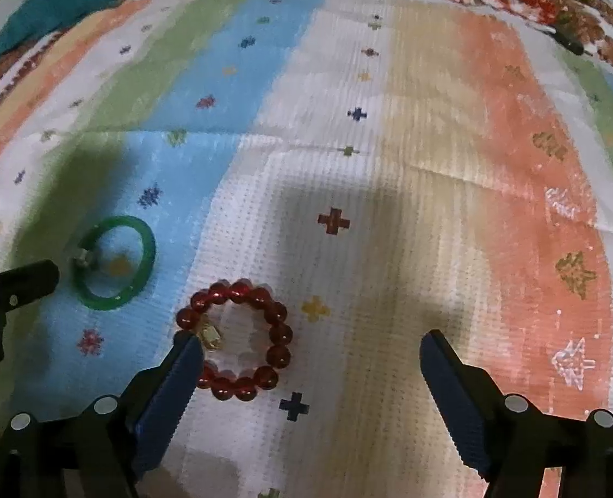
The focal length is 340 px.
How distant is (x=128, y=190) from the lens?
0.238 meters

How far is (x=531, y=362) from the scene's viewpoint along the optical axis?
0.168 m

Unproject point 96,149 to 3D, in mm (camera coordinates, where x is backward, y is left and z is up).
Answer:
(-262, 199, 94)

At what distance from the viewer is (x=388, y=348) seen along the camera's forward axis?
0.581ft

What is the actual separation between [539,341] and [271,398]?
172mm

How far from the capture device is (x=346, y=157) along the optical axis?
23.6cm

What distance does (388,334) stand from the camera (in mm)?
180

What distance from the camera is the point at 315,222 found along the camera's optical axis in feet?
0.699

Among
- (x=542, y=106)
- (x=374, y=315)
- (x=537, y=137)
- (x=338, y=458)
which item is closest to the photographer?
(x=338, y=458)

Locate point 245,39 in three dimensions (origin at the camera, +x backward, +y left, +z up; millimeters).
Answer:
(-336, 74, 247)

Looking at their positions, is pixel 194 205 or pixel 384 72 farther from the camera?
pixel 384 72

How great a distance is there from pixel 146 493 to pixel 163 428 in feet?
0.411

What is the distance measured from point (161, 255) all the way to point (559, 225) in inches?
11.77

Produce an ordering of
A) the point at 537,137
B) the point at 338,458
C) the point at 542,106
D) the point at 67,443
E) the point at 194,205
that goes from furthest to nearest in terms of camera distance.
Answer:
the point at 542,106 → the point at 537,137 → the point at 194,205 → the point at 338,458 → the point at 67,443

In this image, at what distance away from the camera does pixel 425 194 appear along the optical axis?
220 millimetres

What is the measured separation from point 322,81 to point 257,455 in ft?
0.989

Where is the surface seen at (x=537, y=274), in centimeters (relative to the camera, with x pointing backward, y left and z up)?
(-19.3, -16.0, -1.7)

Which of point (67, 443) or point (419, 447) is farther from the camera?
point (419, 447)

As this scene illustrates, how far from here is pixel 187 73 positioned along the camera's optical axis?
31.0 centimetres

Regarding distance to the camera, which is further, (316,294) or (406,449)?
(316,294)

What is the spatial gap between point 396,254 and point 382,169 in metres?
0.065

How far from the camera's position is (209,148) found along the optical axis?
25.0 centimetres

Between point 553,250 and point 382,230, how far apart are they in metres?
0.137
